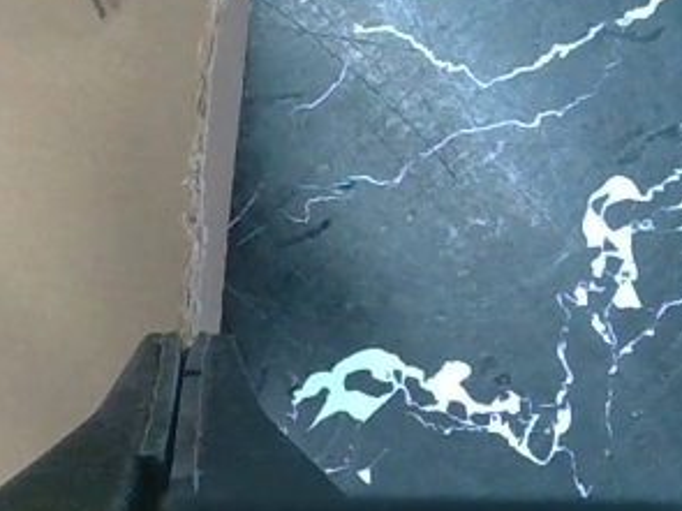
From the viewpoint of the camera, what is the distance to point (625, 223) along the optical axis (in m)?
0.240

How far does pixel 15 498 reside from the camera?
0.082 m

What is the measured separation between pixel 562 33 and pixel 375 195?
56mm

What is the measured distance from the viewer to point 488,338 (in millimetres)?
244

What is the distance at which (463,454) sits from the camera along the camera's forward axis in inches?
9.78

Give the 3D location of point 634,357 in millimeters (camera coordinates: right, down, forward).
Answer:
(69, 24, 246)

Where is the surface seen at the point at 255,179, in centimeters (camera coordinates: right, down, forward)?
(-2.1, -1.8, 23.4)

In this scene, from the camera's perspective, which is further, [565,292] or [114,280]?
[565,292]

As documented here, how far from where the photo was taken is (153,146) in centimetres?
21.1

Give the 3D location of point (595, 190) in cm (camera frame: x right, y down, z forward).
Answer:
(5.8, -1.5, 23.9)

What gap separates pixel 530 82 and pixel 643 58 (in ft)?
0.085

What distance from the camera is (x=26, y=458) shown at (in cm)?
22.6

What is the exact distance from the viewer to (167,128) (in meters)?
0.210

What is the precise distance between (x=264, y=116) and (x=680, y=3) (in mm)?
97

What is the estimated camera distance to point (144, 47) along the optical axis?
20.9cm

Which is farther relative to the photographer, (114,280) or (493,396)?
(493,396)

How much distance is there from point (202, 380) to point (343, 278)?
122 mm

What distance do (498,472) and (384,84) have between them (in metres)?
0.098

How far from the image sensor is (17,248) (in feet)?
0.709
